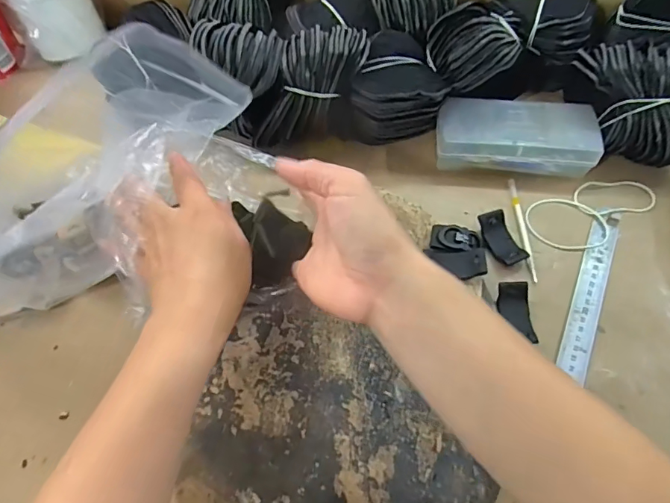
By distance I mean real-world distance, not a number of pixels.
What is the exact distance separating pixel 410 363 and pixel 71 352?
1.086 ft

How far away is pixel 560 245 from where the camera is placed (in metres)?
0.444

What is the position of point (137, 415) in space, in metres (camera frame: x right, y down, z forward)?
(-0.111, 0.092, 0.256)

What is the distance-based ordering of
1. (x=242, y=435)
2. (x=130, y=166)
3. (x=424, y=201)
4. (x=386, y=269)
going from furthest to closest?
(x=424, y=201)
(x=242, y=435)
(x=130, y=166)
(x=386, y=269)

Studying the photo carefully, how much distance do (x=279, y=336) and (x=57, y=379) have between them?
20.6 centimetres

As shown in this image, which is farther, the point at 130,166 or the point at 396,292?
the point at 130,166

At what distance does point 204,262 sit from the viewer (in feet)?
0.961

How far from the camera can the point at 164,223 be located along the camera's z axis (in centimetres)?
31.0

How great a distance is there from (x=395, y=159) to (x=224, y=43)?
0.694ft

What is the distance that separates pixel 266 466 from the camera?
1.153 ft

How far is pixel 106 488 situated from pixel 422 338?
186 mm

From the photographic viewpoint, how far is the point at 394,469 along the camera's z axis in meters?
0.346

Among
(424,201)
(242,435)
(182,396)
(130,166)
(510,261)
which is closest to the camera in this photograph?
(182,396)

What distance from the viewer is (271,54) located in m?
0.441

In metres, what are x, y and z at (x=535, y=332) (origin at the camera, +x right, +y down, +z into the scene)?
(0.176, 0.071, 0.402)

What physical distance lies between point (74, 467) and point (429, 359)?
198 millimetres

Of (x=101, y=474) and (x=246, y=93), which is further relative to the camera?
(x=246, y=93)

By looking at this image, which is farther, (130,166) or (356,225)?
(130,166)

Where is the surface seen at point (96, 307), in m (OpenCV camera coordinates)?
(-0.223, 0.052, 0.428)

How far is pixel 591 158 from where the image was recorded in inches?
17.67

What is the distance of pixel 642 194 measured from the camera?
18.26 inches

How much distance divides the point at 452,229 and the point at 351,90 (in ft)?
0.555

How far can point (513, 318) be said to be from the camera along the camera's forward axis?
1.338 feet
